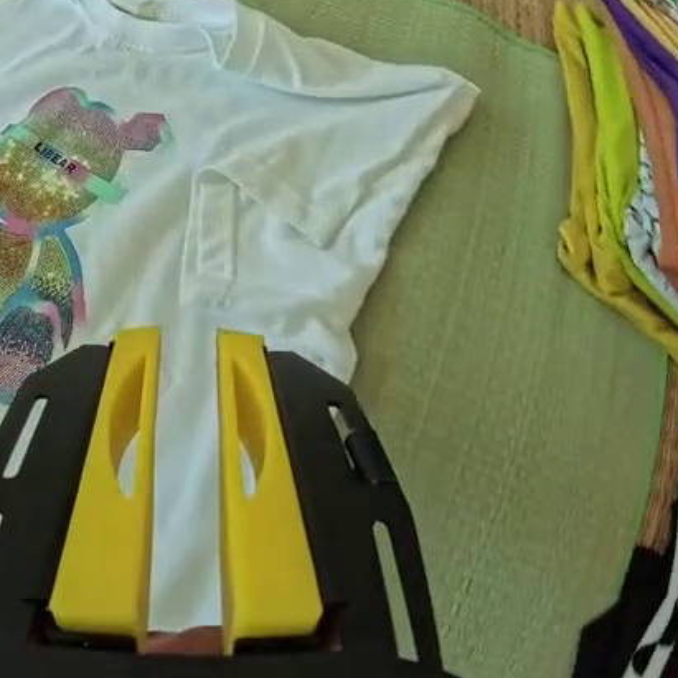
(1) Give a pixel on a green mat, and its distance along the optical axis in metres.
Solution: x=482, y=319, 0.30m
(2) In the actual world, the point at x=12, y=579 is how far from the point at x=406, y=340? Round it. Tell me briefly.
Solution: ~0.25m
